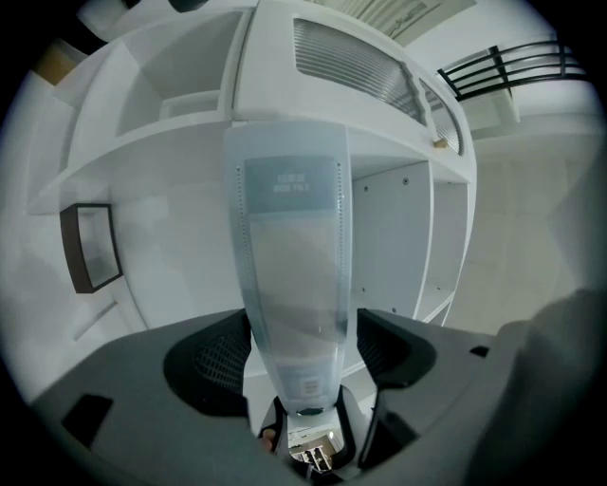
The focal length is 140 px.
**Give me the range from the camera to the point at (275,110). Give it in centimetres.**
10.0 centimetres

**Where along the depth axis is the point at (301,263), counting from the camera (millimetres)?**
64 millimetres

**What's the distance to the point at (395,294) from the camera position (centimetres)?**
31.5 centimetres

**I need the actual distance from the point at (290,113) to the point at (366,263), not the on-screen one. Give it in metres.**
0.408 metres

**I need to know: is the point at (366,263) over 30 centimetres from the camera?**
yes

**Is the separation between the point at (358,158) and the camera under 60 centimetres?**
yes

